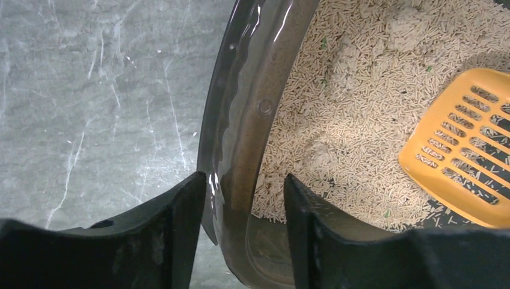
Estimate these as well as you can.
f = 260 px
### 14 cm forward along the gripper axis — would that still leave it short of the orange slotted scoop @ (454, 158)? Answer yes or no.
No.

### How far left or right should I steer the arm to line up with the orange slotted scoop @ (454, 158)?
With respect to the gripper tips, the lateral displacement of the orange slotted scoop @ (454, 158) is 7.4 in right.

